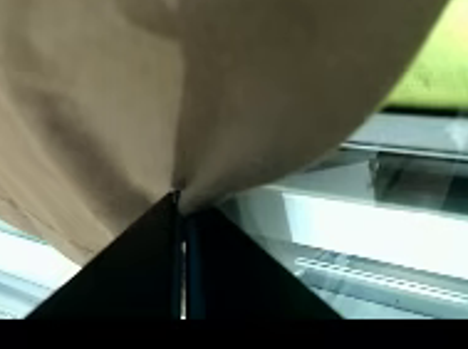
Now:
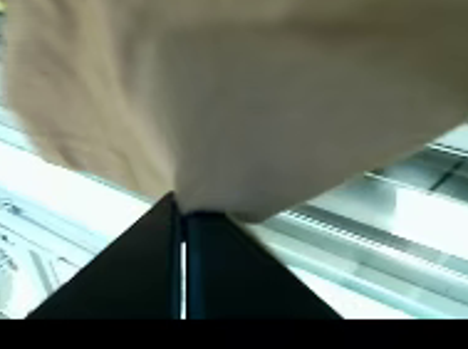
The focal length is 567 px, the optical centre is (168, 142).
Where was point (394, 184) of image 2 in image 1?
[291, 189]
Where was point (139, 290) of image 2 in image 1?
on the gripper
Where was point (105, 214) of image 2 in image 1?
[36, 265]
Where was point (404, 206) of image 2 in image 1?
[310, 212]
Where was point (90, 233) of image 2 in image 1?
[33, 286]
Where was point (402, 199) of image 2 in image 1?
[304, 204]
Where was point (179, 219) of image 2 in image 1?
on the gripper
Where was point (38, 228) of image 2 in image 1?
out of view
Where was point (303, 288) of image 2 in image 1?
on the gripper
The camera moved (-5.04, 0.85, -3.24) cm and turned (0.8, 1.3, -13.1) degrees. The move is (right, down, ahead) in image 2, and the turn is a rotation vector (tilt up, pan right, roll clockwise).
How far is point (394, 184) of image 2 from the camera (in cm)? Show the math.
In image 1: (291, 189)
Lens distortion: small
Corrected for the turn = (291, 189) rotated by (-0.8, -1.3, 13.1) degrees = (263, 222)
Shift in x = 263 - 394 = -131 px
Pixels from centre = 263 - 168 = 95 px
Depth = (focal length * move right - pixels from centre * move ahead) / shift = (567 * (-5.04) - 95 * (-3.24)) / (-131) = (-2857.68 - (-307.8)) / (-131) = -2549.88 / (-131) = 19.5 cm
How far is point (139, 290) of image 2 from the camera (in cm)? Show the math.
In image 1: it moves with the camera, so can't triangulate
Depth by eye ~ 10.6 cm
